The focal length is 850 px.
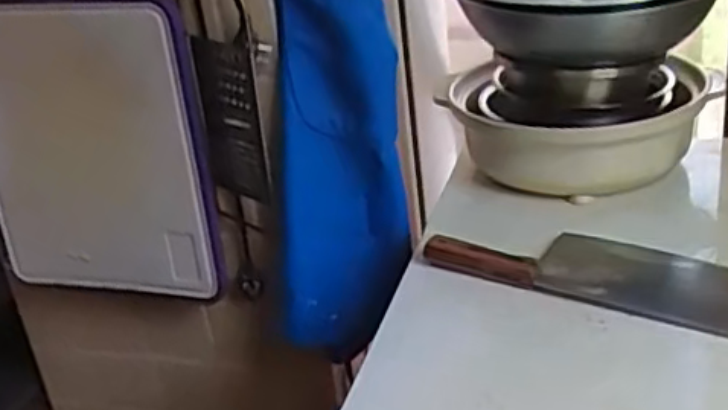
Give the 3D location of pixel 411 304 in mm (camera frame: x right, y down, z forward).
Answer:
(47, 97, 837)

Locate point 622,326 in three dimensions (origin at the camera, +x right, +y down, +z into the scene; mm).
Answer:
(228, 108, 750)

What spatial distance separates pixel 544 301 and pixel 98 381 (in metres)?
0.70

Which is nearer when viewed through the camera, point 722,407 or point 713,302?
point 722,407

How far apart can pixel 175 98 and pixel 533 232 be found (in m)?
0.45

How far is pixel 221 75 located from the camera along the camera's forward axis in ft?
2.99

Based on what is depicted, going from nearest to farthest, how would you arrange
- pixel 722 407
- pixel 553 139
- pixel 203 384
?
pixel 722 407, pixel 553 139, pixel 203 384

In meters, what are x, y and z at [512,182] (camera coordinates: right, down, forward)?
(0.175, -0.027, 1.001)

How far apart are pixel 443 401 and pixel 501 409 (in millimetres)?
47

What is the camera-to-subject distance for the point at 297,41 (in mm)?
901

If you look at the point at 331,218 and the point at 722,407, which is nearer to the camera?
the point at 722,407

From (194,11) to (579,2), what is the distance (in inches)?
15.82

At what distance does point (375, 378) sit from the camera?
0.73m

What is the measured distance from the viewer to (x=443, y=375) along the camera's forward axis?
727 millimetres

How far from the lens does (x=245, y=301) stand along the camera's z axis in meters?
1.06

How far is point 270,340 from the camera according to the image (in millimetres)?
1104

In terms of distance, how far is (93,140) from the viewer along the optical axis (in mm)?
983

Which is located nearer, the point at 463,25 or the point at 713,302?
the point at 713,302

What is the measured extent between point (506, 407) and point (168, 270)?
51.6cm

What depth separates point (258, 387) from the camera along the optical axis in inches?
45.05

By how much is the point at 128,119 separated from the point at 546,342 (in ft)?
1.69

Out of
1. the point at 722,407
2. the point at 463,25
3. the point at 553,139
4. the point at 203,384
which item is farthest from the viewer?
the point at 463,25

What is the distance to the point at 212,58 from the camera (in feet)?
2.98
